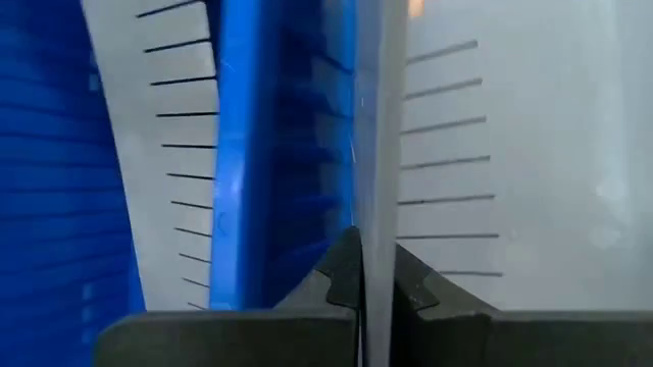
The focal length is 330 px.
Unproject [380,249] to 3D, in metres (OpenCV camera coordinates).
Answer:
(0.010, 0.013, 0.066)

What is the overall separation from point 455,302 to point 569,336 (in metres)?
0.03

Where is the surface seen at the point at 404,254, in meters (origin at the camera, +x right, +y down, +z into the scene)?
(0.018, 0.018, 0.083)

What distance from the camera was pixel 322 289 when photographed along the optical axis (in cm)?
6.5

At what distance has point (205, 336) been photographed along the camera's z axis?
0.04 m

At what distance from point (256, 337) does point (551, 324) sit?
0.103 feet

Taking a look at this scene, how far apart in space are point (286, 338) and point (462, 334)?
0.074 ft

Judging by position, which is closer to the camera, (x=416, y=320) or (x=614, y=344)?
(x=614, y=344)

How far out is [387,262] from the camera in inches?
2.62

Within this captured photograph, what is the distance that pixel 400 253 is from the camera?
0.08m

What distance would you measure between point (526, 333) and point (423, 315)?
22 mm

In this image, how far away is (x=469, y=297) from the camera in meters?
0.06

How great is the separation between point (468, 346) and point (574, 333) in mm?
11

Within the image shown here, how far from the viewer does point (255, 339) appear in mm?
35

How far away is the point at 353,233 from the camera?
0.325 ft

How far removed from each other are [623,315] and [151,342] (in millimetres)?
51

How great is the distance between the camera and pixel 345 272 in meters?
0.07

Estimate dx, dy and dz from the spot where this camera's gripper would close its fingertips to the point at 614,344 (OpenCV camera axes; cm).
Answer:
(2.0, -0.1, -7.4)

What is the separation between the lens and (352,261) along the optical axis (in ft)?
0.26

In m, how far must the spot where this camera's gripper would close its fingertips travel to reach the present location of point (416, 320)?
0.05

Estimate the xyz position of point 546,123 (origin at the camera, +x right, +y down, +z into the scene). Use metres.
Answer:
(0.158, -0.045, 0.241)
